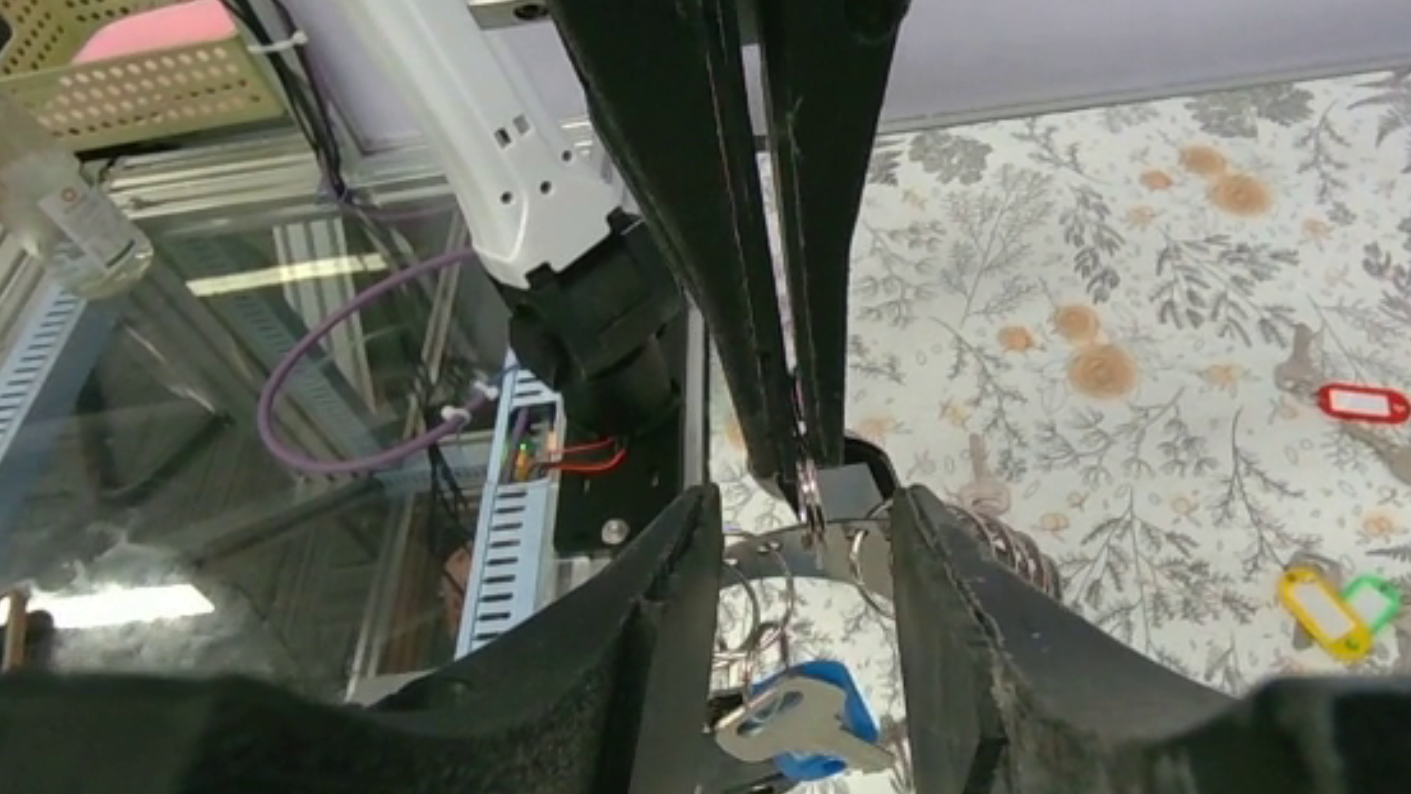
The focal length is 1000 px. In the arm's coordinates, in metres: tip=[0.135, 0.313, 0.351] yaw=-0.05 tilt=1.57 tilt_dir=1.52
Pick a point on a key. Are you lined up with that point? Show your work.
Key: at (794, 718)
Spot straight below the gripper: (849, 676)
Error right in the picture ≈ -0.012 m
Error up in the picture ≈ -0.007 m
Picture right, in the arm's axes = (cos(yaw), sin(yaw)) = (cos(-0.05), sin(-0.05)) = (0.999, -0.050)
Picture up, in the arm's axes = (-sin(yaw), cos(yaw)) = (0.050, 0.999)
Move = error right × picture right + error up × picture up = -0.012 × (0.999, -0.050) + (-0.007) × (0.050, 0.999) = (-0.012, -0.006) m
Goal = tip + move = (0.135, 0.313) + (-0.012, -0.006) = (0.123, 0.307) m
Length of the move = √((-0.012)² + (-0.006)²) = 0.013 m
Lined up (within 0.02 m)? 0.013 < 0.02, so yes
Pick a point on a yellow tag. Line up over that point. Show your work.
Yellow tag: at (1310, 598)
Spot straight below the gripper: (849, 676)
Error right in the picture ≈ 0.199 m
Error up in the picture ≈ 0.146 m
Picture right, in the arm's axes = (cos(yaw), sin(yaw)) = (cos(-0.05), sin(-0.05)) = (0.999, -0.050)
Picture up, in the arm's axes = (-sin(yaw), cos(yaw)) = (0.050, 0.999)
Move = error right × picture right + error up × picture up = 0.199 × (0.999, -0.050) + 0.146 × (0.050, 0.999) = (0.206, 0.136) m
Goal = tip + move = (0.135, 0.313) + (0.206, 0.136) = (0.341, 0.449) m
Length of the move = √(0.206² + 0.136²) = 0.247 m
Lined up before moving (within 0.02 m)? 0.247 ≥ 0.02, so no
